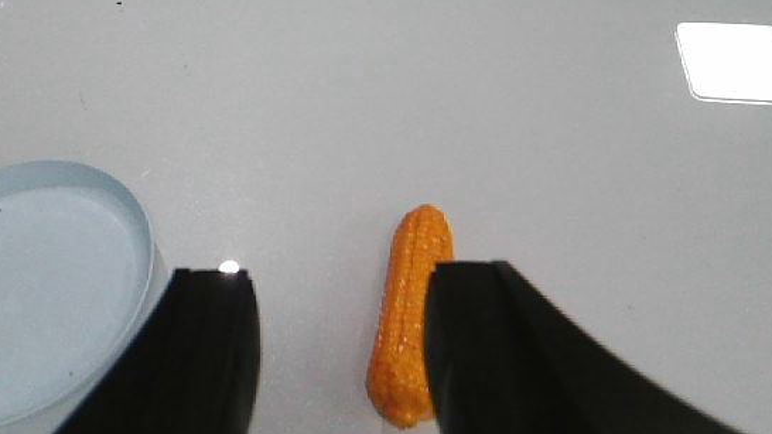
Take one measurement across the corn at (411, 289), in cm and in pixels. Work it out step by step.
True size ≈ 13.4 cm
Opposite edges: (396, 425), (422, 205)
Size in the image = √((422 - 396)² + (425 - 205)²) = 222 px
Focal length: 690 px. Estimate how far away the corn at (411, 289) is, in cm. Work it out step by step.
Distance from the camera = focal length × true size / size in the image = 690 × 13.4 / 222 = 41.6 cm
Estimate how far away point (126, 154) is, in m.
0.528
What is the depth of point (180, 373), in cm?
8.8
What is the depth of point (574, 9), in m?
0.615
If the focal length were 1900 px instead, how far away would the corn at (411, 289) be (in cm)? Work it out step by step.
Distance from the camera = focal length × true size / size in the image = 1900 × 13.4 / 222 = 114.7 cm
